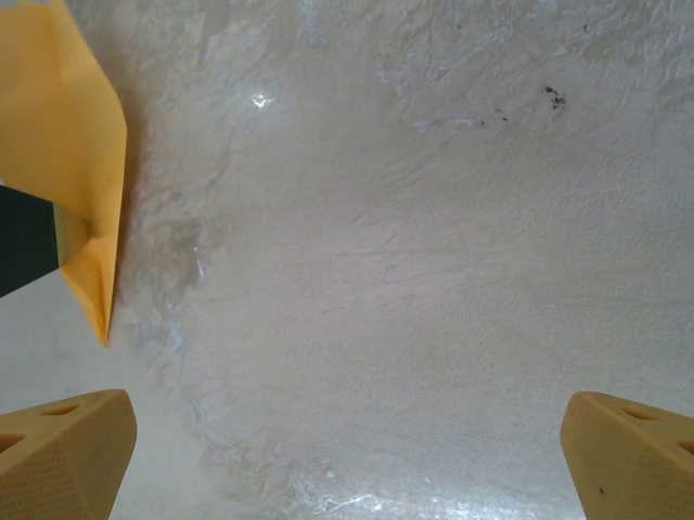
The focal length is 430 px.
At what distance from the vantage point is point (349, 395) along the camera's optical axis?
0.187 m

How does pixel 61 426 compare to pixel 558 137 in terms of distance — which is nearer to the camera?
pixel 61 426

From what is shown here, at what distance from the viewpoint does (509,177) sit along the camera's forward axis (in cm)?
15.5

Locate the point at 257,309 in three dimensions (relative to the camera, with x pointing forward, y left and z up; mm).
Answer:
(212, 43, -26)

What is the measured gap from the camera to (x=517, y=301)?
6.06 inches

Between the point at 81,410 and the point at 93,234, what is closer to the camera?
the point at 81,410

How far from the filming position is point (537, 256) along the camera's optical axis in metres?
0.151

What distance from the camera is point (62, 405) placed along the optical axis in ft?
0.272

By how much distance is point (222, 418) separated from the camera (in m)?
0.223

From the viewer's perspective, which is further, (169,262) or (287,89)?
(169,262)

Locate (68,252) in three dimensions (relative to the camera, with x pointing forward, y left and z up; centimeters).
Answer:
(23.6, 15.4, 0.2)

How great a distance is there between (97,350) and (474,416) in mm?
240

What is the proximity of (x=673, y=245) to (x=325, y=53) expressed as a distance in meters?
0.154

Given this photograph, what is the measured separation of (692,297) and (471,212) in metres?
0.073

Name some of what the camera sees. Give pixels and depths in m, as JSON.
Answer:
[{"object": "plane", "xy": [76, 173], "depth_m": 0.272}]

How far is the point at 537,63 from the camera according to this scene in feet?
0.494

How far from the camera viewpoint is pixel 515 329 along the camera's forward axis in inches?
6.07

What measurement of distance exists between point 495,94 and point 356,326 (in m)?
0.107
